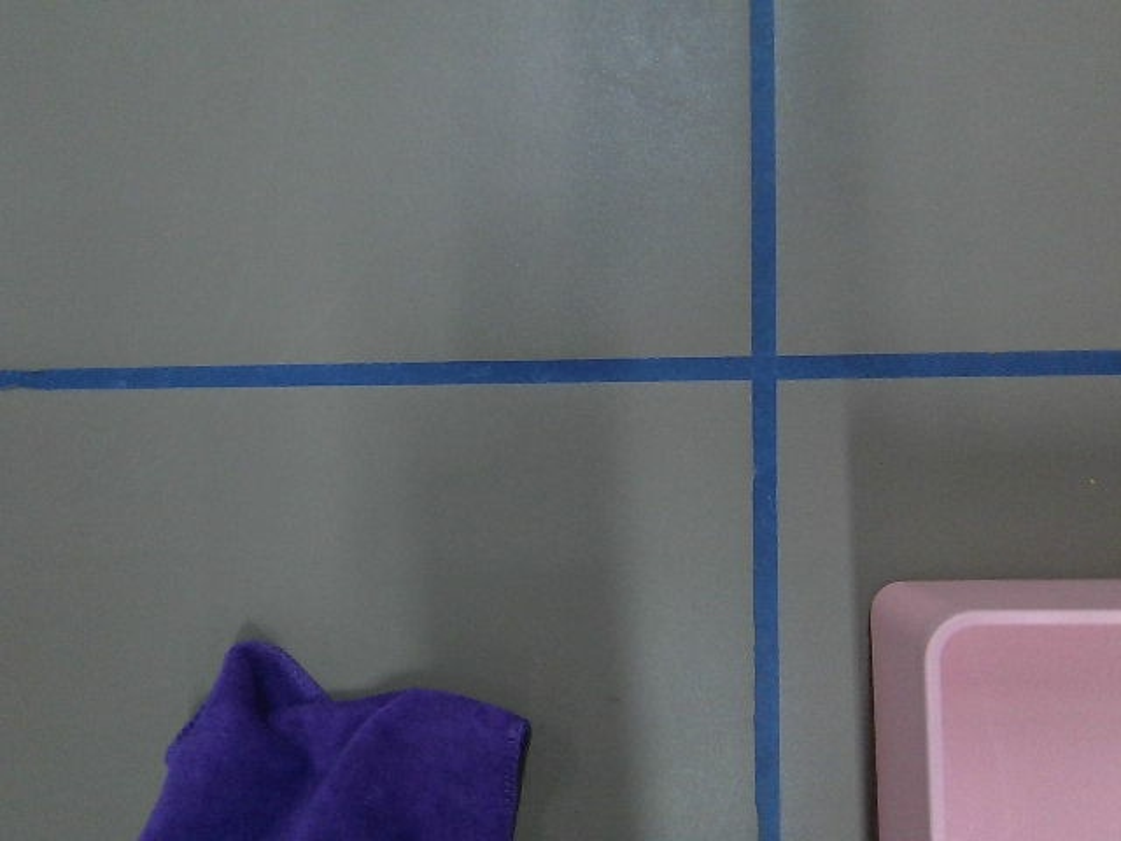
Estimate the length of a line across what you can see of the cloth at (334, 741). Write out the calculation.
Actual span ~ 14.3 cm
Endpoints: (176, 741), (528, 741)
Span in pixels = 528 - 176 = 352 px
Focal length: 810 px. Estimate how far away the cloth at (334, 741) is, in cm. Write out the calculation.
Distance = focal length * actual span / span in pixels = 810 * 14.3 / 352 = 32.9 cm
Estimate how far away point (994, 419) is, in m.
0.324
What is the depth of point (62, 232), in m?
0.377
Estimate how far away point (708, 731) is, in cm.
33.5
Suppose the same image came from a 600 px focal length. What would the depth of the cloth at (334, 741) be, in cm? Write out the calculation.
Distance = focal length * actual span / span in pixels = 600 * 14.3 / 352 = 24.4 cm
